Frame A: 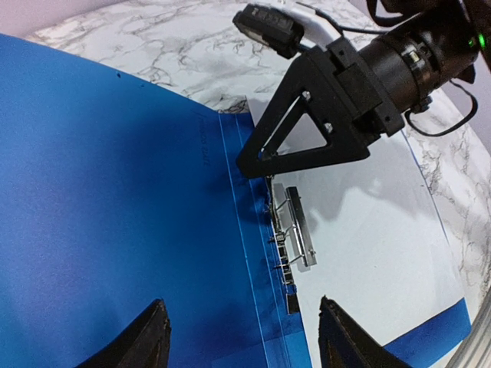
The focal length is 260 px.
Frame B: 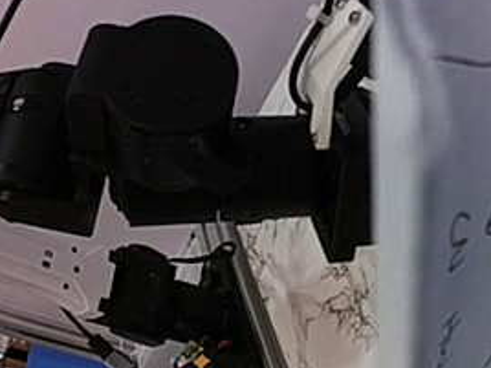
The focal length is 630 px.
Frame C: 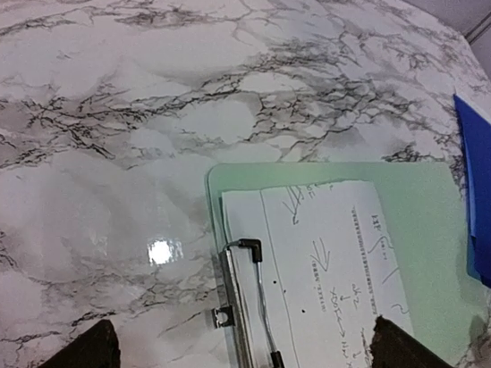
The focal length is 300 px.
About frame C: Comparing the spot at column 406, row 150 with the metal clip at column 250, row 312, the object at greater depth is the spot at column 406, row 150.
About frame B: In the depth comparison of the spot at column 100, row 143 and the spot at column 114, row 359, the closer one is the spot at column 100, row 143.
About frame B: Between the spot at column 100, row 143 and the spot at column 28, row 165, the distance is 47 millimetres.
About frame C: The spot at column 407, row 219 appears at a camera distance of 274 millimetres.
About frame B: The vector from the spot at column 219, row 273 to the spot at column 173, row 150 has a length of 443 millimetres.
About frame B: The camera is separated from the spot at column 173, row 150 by 256 millimetres.
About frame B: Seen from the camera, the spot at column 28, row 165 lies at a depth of 303 millimetres.
